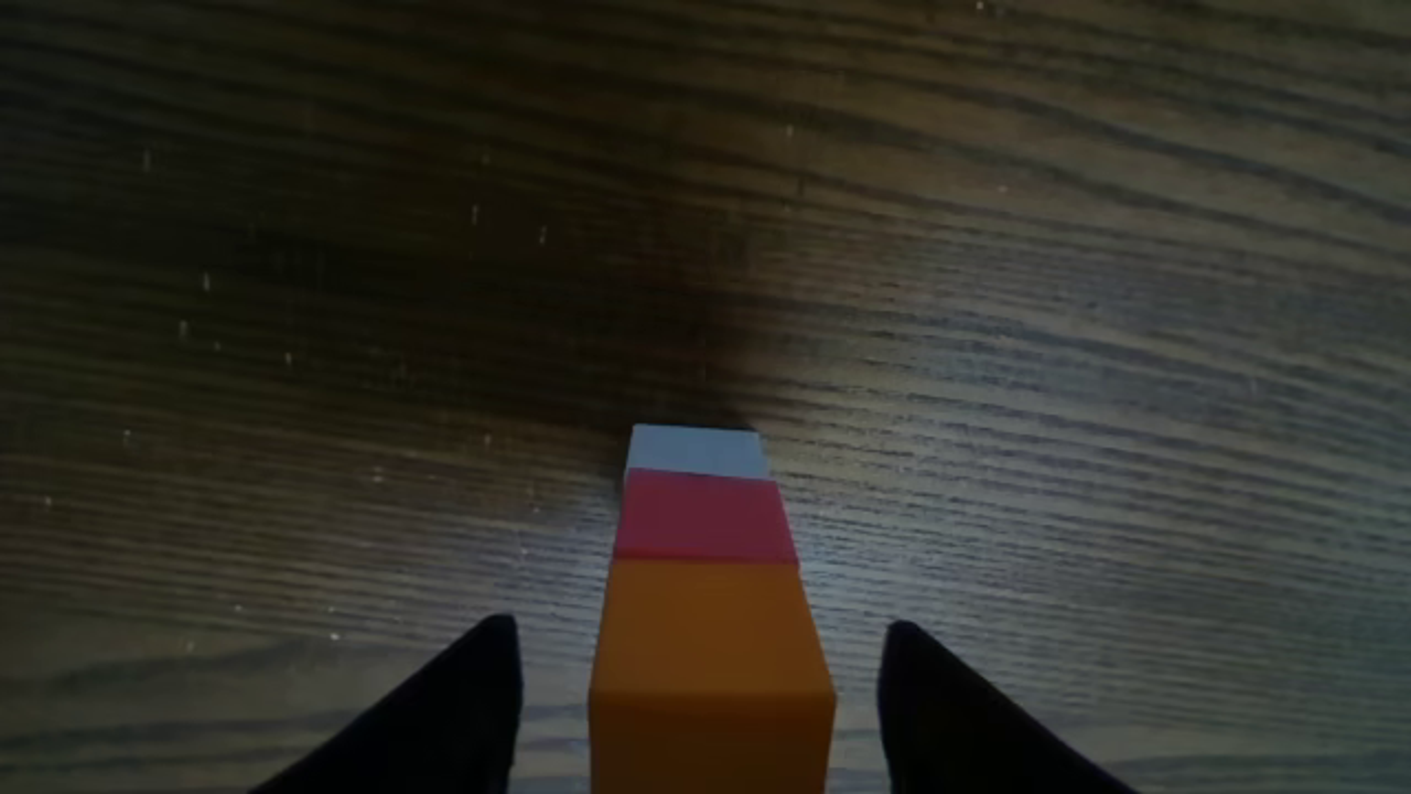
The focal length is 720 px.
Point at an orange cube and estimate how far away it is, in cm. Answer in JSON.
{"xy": [706, 660], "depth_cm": 7.8}
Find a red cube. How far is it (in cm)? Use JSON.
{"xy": [699, 514], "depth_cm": 10.9}
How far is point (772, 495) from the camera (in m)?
0.117
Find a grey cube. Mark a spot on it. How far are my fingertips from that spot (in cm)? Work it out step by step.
Where the fingertips would meet: at (693, 662), depth: about 9.7 cm
Grey cube: at (695, 451), depth: about 13.5 cm
Forward = object depth - fingertip depth = 13.5 - 9.7 = 3.8 cm
Right of the fingertips: about 0.0 cm
Down from the fingertips: about -2.6 cm
Total distance = sqrt(forward^2 + right^2 + down^2) = sqrt(3.8^2 + 0.0^2 + (-2.6)^2) = 4.6 cm
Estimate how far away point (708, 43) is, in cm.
12.6
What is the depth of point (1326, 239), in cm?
13.8
